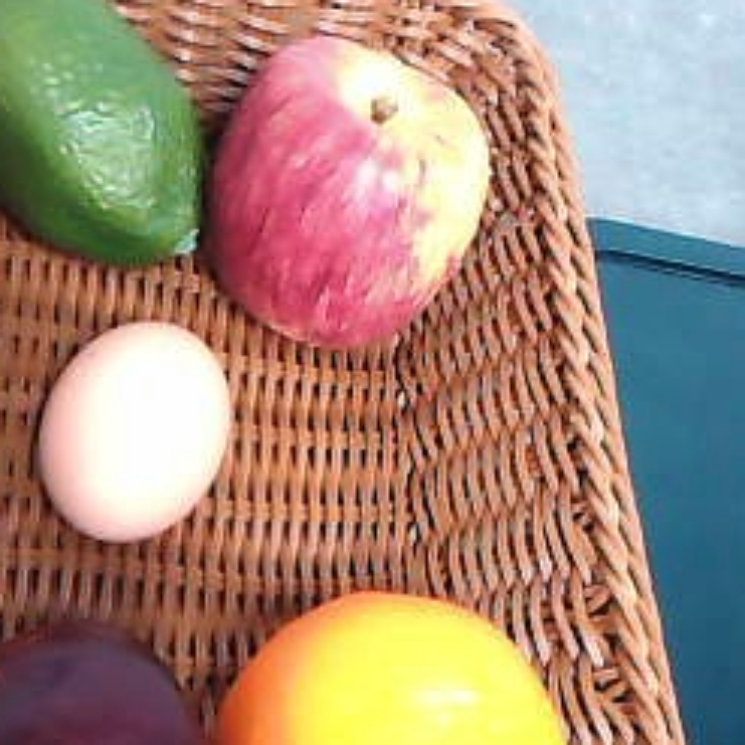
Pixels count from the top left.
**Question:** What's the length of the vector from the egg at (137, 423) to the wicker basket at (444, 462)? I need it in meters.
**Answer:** 0.099 m

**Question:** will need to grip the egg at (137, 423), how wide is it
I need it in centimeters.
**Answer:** 4.2 cm

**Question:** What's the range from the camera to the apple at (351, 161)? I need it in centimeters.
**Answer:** 32.8 cm

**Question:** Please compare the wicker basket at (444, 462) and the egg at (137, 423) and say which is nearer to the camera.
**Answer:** The egg

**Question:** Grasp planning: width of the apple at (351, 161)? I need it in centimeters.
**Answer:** 6.7 cm

